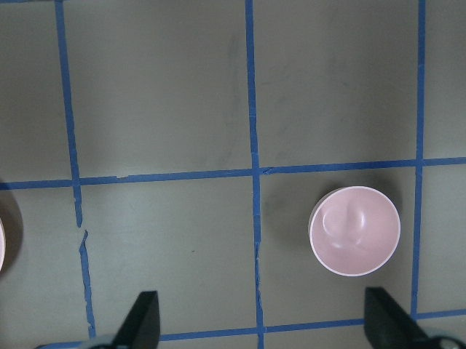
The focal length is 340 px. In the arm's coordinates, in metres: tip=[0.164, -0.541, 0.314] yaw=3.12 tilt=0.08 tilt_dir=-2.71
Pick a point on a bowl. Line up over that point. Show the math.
Bowl: pixel (354, 227)
Where the gripper would land: (229, 201)
Error right in the image ~ 0.177 m
Error up in the image ~ -0.041 m
Image right, in the arm's axes = (cos(yaw), sin(yaw)) = (cos(3.12), sin(3.12)) = (-1.000, 0.022)
Image up, in the arm's axes = (-sin(yaw), cos(yaw)) = (-0.022, -1.000)
Move = error right * image right + error up * image up = 0.177 * (-1.000, 0.022) + (-0.041) * (-0.022, -1.000) = (-0.176, 0.045) m
Target = tip + move = (0.164, -0.541) + (-0.176, 0.045) = (-0.012, -0.496) m
Distance to move = sqrt((-0.176)**2 + 0.045**2) = 0.182 m
Lined up to begin with (within 0.02 m)? 0.182 >= 0.02, so no
